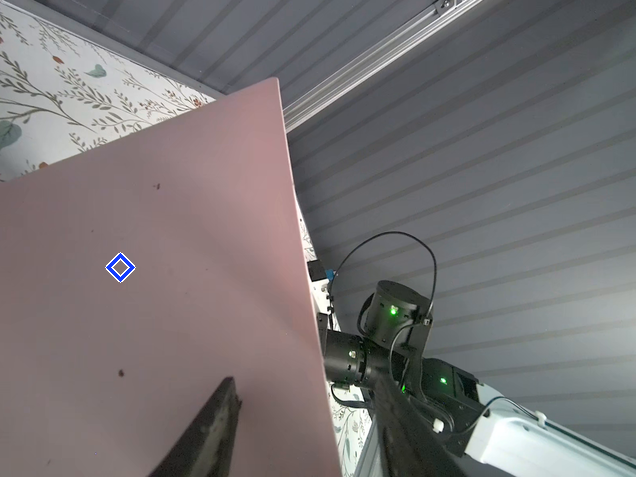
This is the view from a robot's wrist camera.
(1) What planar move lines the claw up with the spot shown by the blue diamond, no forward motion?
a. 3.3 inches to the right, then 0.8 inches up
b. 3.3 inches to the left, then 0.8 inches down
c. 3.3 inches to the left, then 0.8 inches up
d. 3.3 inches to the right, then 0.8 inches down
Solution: c
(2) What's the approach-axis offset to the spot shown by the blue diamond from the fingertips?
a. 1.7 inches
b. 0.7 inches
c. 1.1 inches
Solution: a
